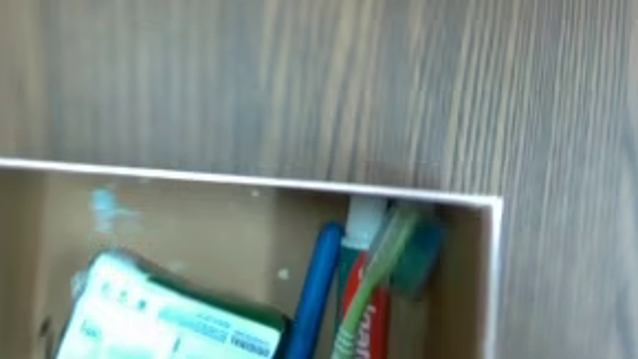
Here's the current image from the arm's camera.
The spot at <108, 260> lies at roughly 30 cm from the camera.
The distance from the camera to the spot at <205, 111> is 33 cm.
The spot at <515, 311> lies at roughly 34 cm from the camera.
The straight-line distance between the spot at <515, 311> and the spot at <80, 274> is 20 cm.
